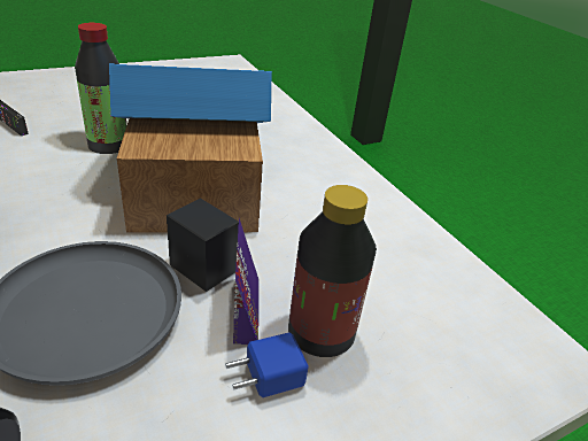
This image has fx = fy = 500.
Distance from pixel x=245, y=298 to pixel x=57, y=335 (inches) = 5.9
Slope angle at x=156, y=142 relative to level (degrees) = 0
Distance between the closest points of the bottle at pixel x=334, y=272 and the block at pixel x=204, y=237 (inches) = 2.8
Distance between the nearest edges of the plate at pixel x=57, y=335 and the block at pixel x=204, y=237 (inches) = 0.4
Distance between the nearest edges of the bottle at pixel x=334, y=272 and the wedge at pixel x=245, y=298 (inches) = 1.0
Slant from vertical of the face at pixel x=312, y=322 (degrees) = 0
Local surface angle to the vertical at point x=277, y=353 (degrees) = 90
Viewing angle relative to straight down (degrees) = 54
